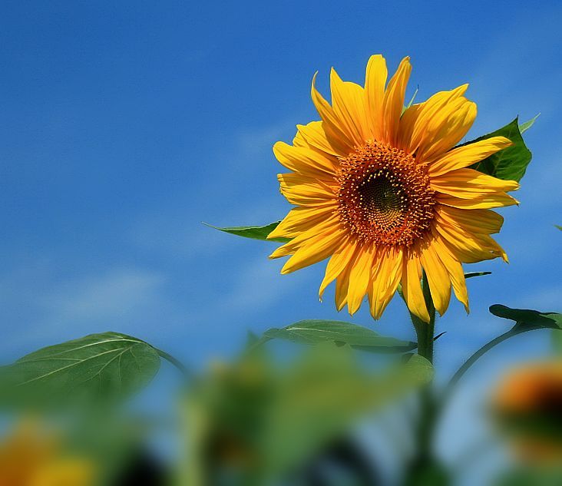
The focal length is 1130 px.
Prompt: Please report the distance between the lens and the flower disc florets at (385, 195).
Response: 76.4 cm

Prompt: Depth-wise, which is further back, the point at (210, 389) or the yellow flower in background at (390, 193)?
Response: The yellow flower in background at (390, 193)

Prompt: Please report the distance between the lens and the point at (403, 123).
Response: 71.0 cm

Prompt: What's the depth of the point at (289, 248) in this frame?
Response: 74.9 cm

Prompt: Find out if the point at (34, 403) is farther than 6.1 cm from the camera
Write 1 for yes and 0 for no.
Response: 1

